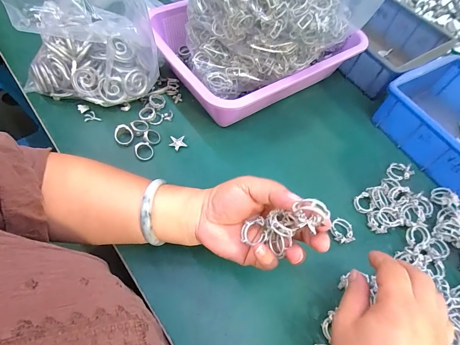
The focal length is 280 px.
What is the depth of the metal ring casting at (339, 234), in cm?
34.8
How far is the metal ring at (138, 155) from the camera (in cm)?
37.5
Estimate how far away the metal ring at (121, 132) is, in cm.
38.2
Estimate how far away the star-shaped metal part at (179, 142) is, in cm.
39.0
